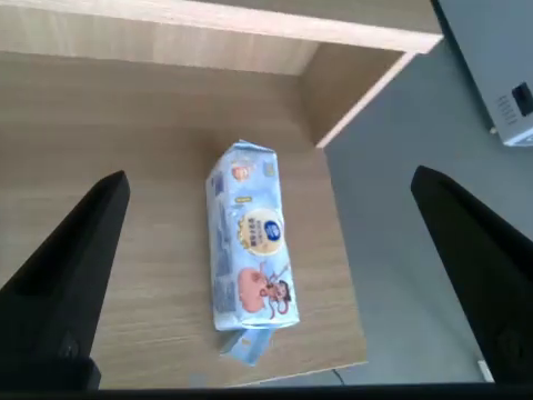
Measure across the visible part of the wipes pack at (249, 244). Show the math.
Actual size ~ 22.0 cm
Edges: (240, 141), (257, 328)
Size in pixels = sqrt((257 - 240)**2 + (328 - 141)**2) = 188 px
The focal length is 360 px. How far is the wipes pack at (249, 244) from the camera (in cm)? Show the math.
Depth = focal length * actual size / size in pixels = 360 * 22.0 / 188 = 42.1 cm
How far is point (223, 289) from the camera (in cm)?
41.4
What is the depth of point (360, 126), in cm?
158.1
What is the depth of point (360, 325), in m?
0.525
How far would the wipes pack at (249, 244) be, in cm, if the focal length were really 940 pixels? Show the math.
Depth = focal length * actual size / size in pixels = 940 * 22.0 / 188 = 110.0 cm
